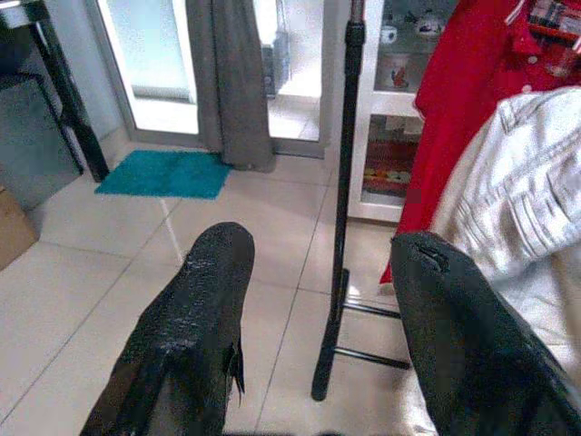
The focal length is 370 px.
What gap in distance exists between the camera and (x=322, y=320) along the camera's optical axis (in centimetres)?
100.5

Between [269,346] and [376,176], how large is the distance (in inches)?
25.06

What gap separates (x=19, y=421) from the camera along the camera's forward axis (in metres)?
0.83

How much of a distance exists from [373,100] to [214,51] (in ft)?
2.04

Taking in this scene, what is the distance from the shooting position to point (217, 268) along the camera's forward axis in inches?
2.94

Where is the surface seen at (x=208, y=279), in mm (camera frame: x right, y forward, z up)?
(-17, 71, -12)

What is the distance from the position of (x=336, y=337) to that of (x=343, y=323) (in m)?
0.05

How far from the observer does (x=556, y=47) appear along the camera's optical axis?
1.531 ft

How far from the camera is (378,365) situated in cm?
90.3

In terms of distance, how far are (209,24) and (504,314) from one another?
1377mm

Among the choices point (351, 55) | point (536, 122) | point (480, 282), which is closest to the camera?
point (480, 282)

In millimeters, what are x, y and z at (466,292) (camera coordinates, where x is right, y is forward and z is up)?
(32, 69, -14)

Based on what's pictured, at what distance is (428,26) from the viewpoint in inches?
38.71

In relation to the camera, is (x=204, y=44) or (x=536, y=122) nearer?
(x=536, y=122)

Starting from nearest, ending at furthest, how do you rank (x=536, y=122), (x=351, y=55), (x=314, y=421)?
(x=536, y=122) < (x=351, y=55) < (x=314, y=421)

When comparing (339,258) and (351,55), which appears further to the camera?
(339,258)

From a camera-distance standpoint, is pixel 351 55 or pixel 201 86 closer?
pixel 351 55

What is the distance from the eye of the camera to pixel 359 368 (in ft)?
2.95

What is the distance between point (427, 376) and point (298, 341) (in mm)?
925

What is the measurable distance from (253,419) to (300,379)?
0.14 metres

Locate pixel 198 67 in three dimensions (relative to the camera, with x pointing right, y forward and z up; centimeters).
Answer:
(-35.3, 132.1, 54.8)

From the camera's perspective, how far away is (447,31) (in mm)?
614

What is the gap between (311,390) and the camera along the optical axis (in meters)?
0.86
